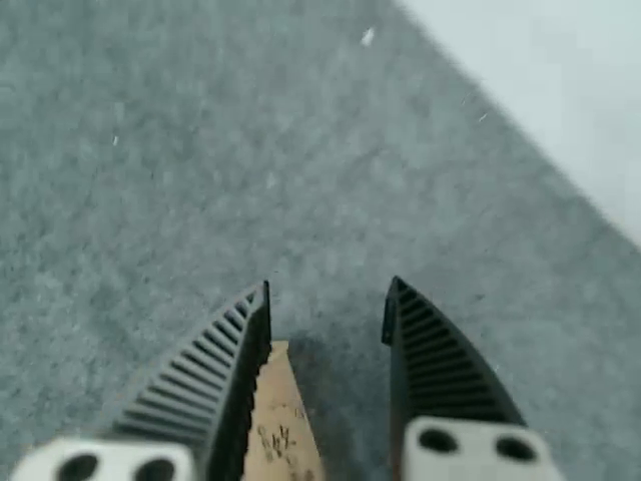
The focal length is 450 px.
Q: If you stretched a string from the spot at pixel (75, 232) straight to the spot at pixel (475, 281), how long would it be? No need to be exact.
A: 22 centimetres.
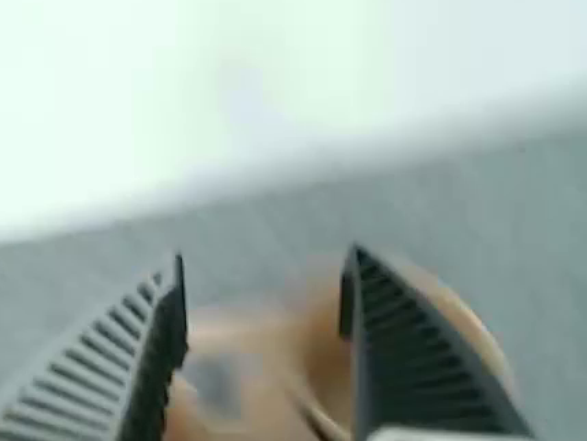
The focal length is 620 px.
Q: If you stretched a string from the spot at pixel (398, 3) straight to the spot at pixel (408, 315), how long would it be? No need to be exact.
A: 36 centimetres.
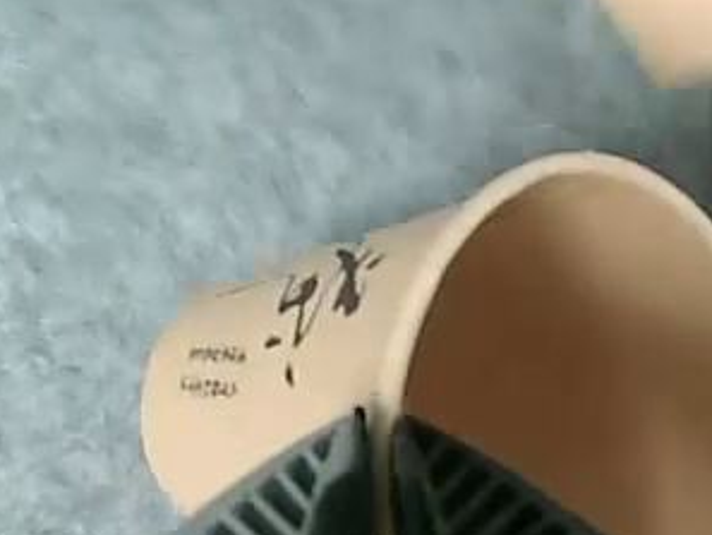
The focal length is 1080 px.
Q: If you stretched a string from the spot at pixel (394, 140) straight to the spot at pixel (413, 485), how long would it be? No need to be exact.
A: 13 centimetres.
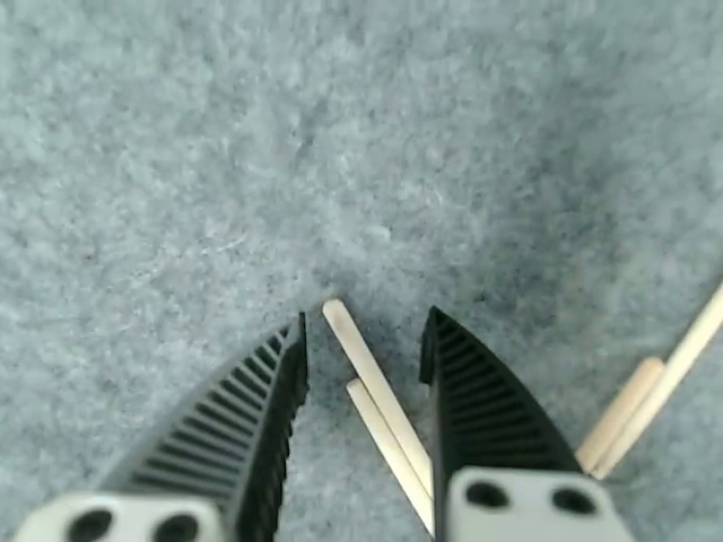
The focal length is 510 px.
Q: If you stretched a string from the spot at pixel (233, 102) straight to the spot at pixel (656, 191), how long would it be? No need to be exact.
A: 11 centimetres.
